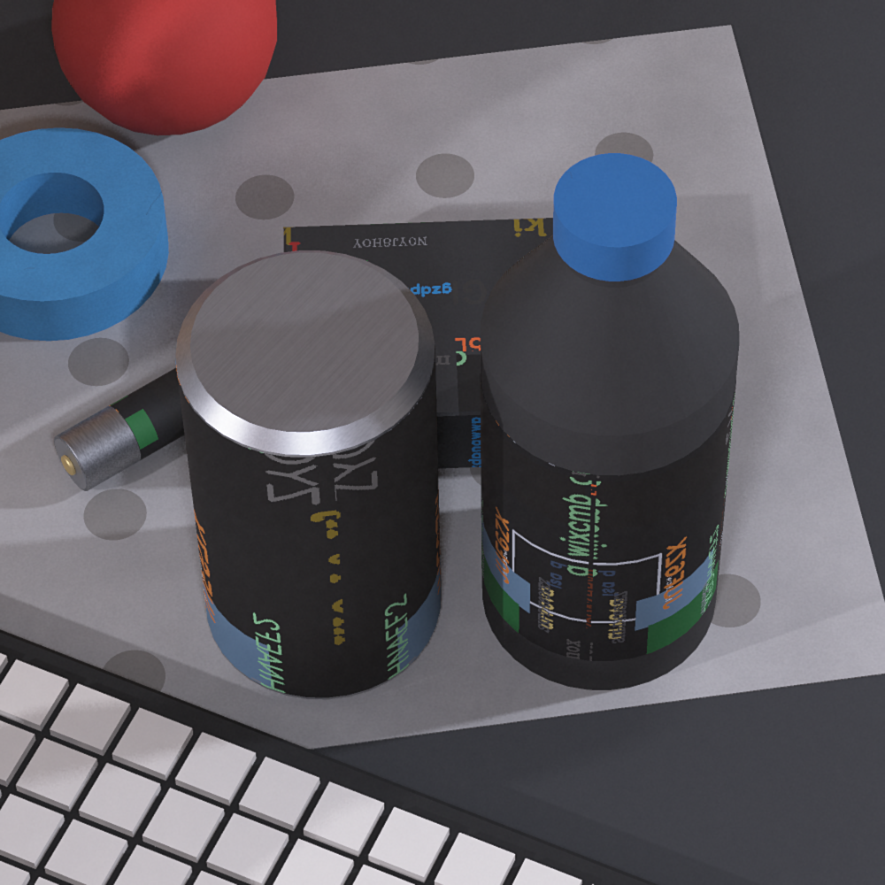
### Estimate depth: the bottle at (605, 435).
0.86 m

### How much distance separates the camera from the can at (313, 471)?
0.87 m

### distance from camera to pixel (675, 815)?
0.93 m

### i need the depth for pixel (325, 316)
0.88 m

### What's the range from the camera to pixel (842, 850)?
0.93 m

